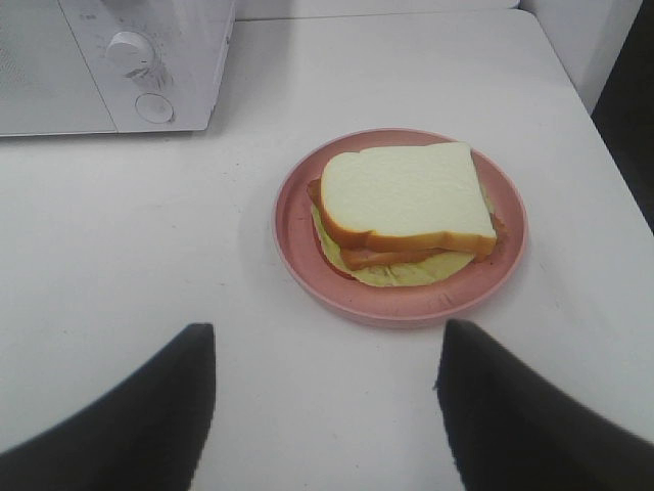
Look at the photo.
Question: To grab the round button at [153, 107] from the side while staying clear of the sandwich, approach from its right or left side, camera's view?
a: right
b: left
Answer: b

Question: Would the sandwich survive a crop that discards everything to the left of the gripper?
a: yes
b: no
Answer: a

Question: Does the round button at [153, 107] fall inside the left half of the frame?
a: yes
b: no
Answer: a

